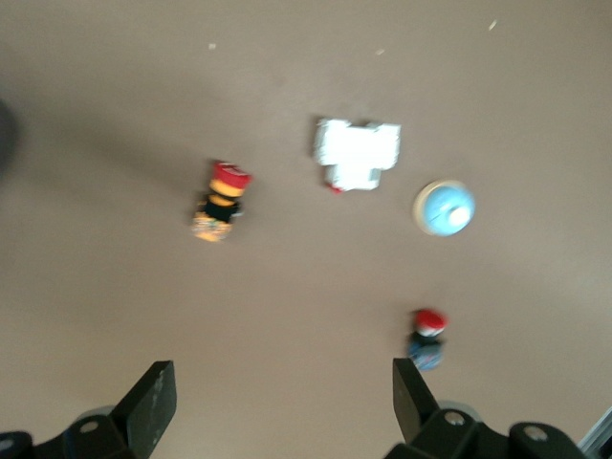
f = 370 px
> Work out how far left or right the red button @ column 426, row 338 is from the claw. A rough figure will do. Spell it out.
one hundred sixty-nine millimetres right
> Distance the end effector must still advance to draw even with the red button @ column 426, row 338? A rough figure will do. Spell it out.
three hundred eight millimetres
